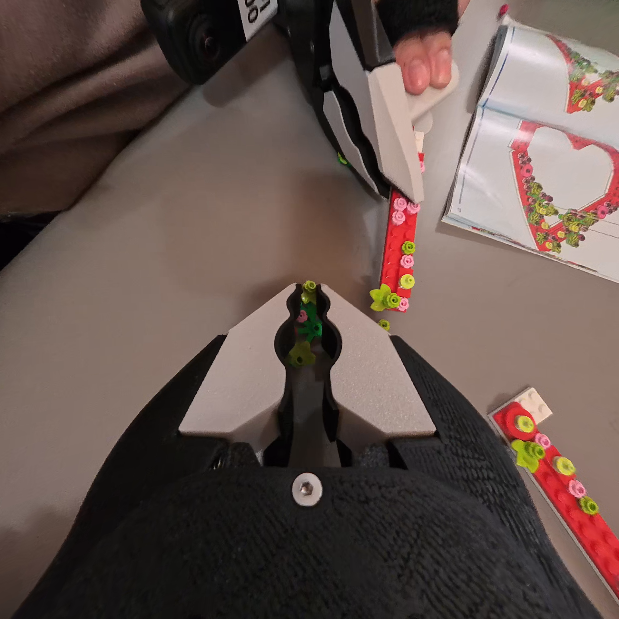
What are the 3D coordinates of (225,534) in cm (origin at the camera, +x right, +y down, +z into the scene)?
(-1.4, 3.9, 4.5)

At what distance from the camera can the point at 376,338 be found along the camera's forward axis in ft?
0.309

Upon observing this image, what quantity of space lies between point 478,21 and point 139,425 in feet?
1.384

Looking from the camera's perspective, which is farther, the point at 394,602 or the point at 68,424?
the point at 68,424

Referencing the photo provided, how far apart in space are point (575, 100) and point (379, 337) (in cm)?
27.7

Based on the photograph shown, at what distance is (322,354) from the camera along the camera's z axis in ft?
0.513

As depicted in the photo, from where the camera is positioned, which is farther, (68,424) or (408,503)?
(68,424)

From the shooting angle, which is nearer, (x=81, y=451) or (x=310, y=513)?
(x=310, y=513)

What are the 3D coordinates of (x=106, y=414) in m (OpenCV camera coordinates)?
(-0.112, 0.058, 0.144)

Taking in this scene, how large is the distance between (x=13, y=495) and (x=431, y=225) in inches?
11.30

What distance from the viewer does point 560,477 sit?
130mm

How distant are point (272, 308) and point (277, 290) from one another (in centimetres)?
5.8

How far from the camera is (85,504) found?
0.052 m

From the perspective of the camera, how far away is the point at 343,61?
0.446ft

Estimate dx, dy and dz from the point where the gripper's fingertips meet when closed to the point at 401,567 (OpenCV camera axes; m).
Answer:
(0.015, 0.054, -0.112)

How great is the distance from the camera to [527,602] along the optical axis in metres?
0.038

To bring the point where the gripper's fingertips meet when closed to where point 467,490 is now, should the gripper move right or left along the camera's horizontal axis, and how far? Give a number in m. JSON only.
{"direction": "right", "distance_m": 0.033}

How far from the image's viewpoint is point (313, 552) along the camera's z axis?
0.043m

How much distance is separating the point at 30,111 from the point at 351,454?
241 millimetres

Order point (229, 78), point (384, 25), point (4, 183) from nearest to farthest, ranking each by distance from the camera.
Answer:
1. point (384, 25)
2. point (4, 183)
3. point (229, 78)

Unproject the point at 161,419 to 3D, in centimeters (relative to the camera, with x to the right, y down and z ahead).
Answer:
(-3.8, 2.8, 6.7)

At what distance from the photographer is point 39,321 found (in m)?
0.157

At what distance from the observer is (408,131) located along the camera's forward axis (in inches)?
5.17

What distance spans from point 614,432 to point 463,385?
86 millimetres

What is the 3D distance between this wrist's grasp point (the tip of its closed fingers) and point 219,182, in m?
0.111

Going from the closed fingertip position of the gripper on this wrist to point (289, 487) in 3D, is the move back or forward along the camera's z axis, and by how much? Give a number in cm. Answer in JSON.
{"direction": "back", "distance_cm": 10.3}

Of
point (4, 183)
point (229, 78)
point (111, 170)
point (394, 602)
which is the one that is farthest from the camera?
point (229, 78)
